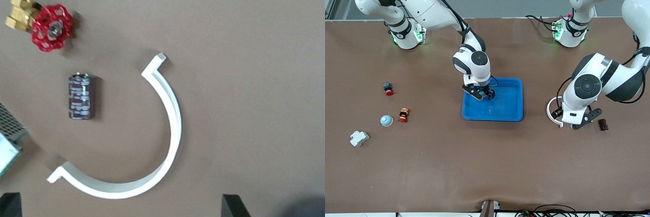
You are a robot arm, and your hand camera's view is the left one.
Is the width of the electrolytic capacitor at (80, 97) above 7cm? no
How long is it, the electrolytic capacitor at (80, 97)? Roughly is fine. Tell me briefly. 5cm end to end.
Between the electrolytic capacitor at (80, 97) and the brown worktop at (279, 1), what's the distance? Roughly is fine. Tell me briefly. It's about 22cm.
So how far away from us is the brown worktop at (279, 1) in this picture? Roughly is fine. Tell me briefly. Its depth is about 32cm.
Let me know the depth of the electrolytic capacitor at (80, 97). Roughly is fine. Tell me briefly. About 36cm.
